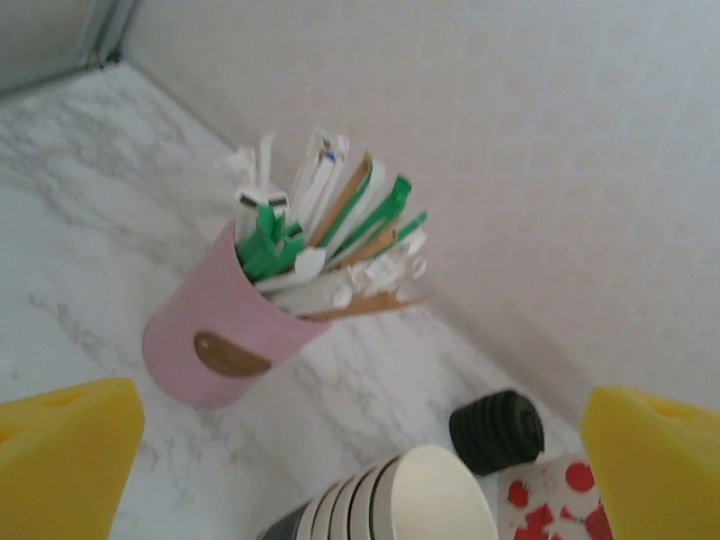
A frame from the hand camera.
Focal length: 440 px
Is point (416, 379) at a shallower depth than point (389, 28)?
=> no
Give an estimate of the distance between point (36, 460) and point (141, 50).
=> It's about 65 cm.
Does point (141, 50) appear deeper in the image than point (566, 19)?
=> yes
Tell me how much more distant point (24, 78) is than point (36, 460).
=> 38 cm behind.
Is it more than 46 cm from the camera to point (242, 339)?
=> no
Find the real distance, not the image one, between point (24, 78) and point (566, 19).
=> Best guess: 56 cm.
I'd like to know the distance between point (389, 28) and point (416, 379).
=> About 43 cm, straight-line.
